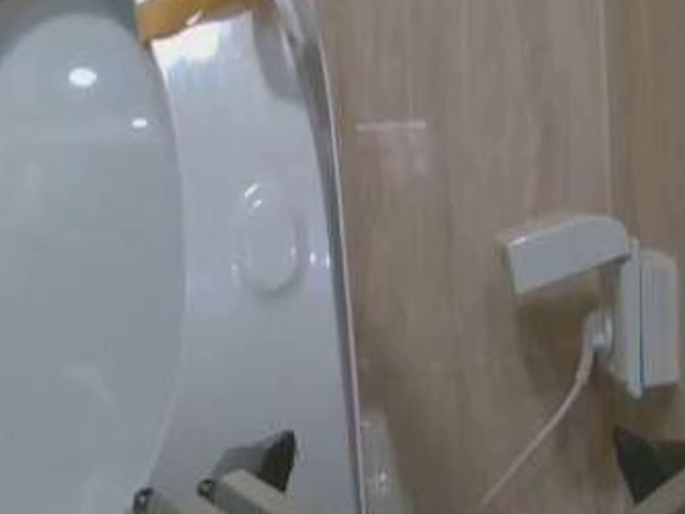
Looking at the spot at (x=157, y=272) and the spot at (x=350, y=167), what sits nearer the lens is the spot at (x=157, y=272).
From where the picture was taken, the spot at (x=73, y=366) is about 42.2 cm away.
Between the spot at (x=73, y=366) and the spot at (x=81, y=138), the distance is 10.6 cm.
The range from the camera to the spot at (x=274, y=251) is 36.1 cm.
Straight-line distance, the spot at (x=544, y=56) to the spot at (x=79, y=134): 50.2 cm.
